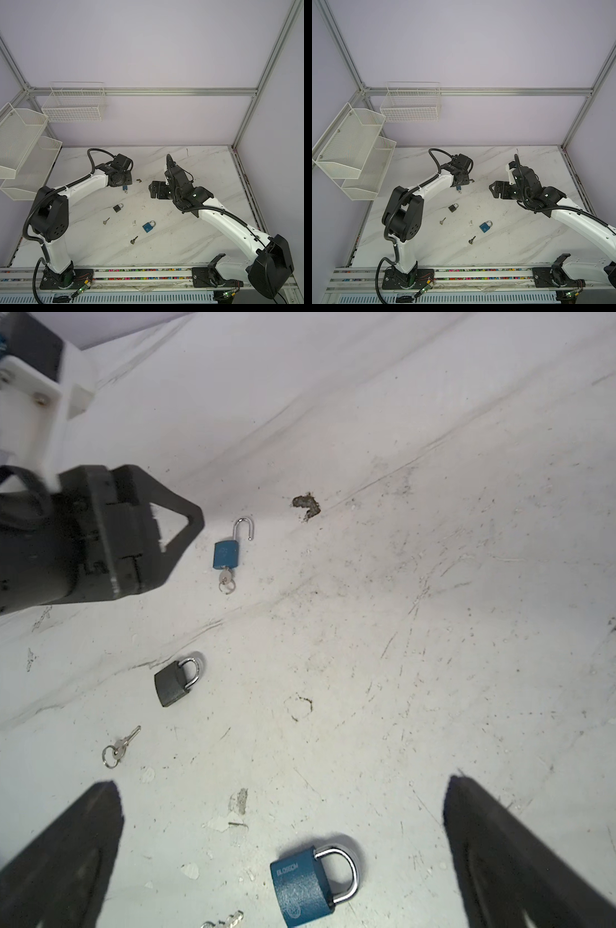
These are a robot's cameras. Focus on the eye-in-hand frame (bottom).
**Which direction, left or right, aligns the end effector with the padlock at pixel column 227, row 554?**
left

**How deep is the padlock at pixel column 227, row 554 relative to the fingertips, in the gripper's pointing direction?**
27.7 cm

